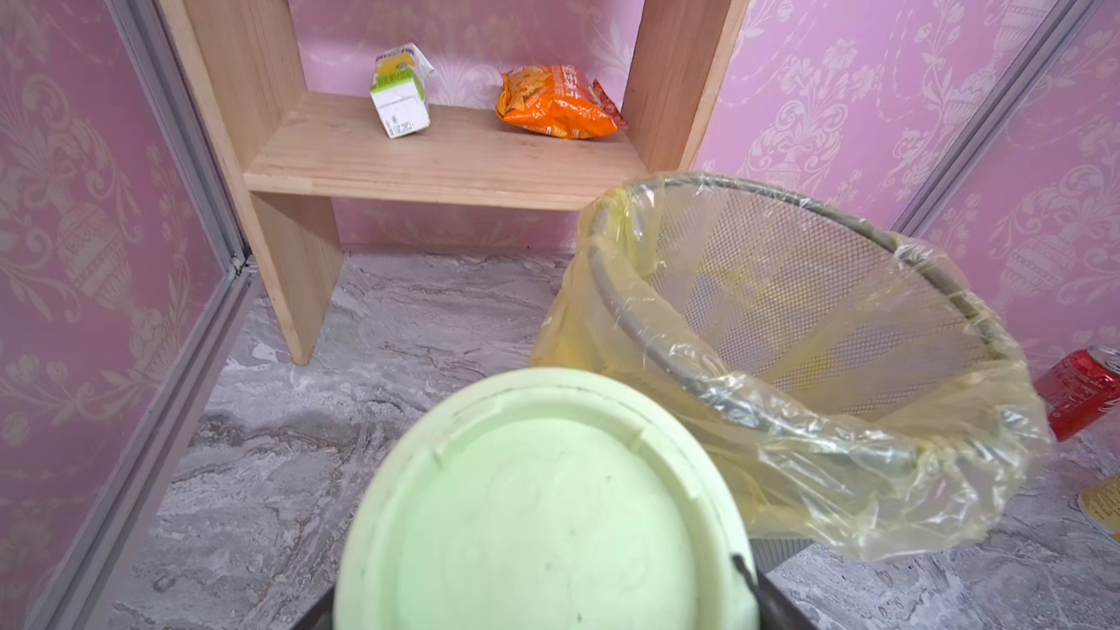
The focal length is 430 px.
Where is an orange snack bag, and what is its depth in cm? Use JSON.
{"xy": [550, 101], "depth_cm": 45.9}
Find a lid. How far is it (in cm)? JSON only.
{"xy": [545, 600], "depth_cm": 7.5}
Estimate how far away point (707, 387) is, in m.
0.175
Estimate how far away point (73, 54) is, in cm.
39.8
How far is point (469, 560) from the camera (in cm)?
7.9
